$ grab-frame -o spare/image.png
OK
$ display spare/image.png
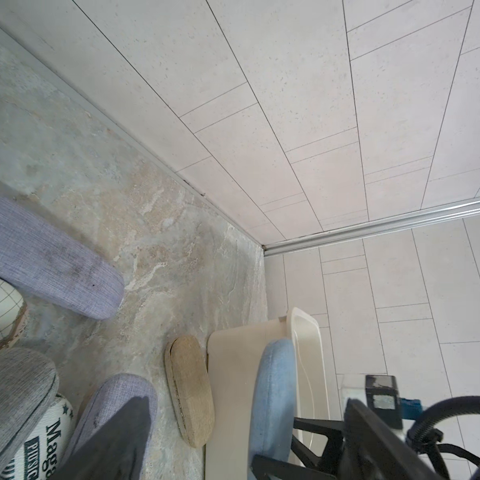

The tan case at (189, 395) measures 62 millimetres across.
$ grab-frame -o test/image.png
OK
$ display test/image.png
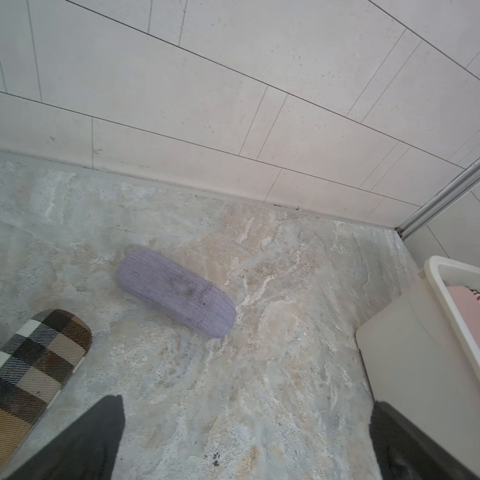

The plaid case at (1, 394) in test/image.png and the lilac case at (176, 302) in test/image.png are 164 millimetres apart.
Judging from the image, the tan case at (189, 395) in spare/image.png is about 160 millimetres long.
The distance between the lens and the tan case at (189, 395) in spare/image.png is 381 millimetres.
